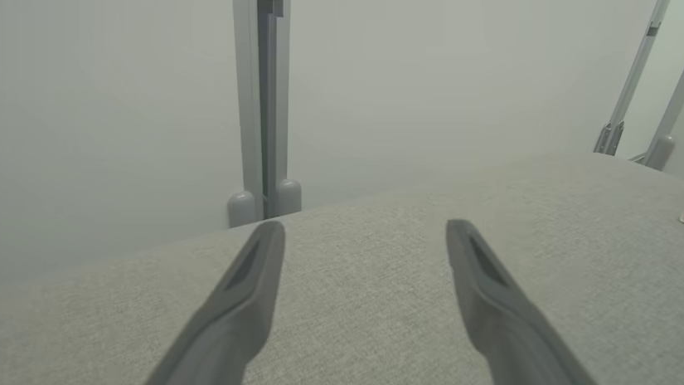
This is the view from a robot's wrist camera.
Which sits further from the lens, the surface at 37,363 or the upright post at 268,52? the upright post at 268,52
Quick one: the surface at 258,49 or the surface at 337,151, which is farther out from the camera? the surface at 337,151
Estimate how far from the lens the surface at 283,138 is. 59.4cm
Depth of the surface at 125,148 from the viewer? 48.0cm
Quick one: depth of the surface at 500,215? 31.9cm
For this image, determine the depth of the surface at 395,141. 70.3cm
